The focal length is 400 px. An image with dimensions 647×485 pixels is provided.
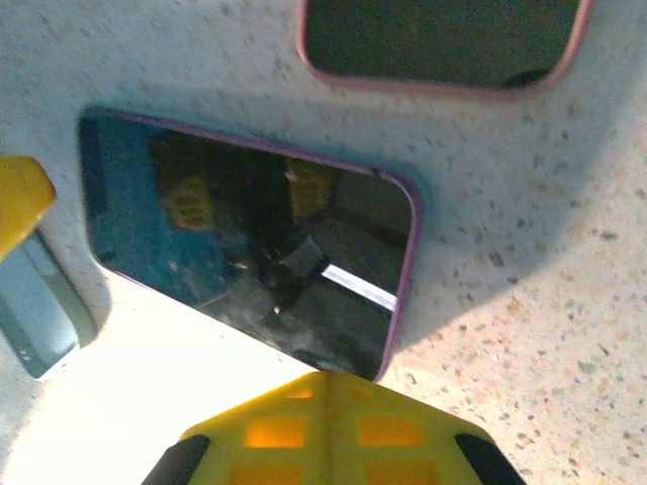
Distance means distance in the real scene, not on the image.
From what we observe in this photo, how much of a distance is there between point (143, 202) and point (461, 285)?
0.133 m

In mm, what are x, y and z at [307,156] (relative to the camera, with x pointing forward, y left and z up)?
(130, 6, 30)

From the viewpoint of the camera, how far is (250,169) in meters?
0.143

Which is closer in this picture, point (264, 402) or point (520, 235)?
point (264, 402)

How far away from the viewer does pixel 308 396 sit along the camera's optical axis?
0.256 feet

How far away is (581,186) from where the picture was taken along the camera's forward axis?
0.104 metres

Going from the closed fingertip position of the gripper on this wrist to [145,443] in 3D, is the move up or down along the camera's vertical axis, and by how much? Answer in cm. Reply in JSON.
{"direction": "down", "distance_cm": 7.6}

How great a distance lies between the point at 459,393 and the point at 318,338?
0.173 feet

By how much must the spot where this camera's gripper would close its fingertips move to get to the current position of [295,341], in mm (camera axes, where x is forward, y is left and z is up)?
(62, 13, -2)

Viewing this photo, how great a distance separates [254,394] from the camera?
0.174 meters

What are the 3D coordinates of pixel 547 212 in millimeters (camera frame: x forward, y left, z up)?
(108, -61, 9)

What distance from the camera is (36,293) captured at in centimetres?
22.7

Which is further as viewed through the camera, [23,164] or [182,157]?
[182,157]

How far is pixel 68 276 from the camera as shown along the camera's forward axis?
0.213 metres

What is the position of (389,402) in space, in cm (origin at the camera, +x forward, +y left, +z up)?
(7.4, -1.2, -2.9)

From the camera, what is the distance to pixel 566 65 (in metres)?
0.091

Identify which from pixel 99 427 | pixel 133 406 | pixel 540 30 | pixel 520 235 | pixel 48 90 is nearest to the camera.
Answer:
pixel 540 30

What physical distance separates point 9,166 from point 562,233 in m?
0.163

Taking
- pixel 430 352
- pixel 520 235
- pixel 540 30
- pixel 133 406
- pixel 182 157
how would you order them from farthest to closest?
1. pixel 133 406
2. pixel 182 157
3. pixel 430 352
4. pixel 520 235
5. pixel 540 30

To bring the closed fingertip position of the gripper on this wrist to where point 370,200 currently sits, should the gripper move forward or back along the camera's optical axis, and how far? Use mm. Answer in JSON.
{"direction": "forward", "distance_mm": 33}

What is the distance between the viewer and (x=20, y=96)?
0.193 m

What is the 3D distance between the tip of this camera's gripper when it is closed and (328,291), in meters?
0.053

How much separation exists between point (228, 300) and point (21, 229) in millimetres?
75

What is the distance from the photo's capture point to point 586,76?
9.8 cm

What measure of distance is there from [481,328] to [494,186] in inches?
1.75

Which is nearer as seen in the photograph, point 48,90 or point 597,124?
point 597,124

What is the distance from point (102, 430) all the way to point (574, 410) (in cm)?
24.9
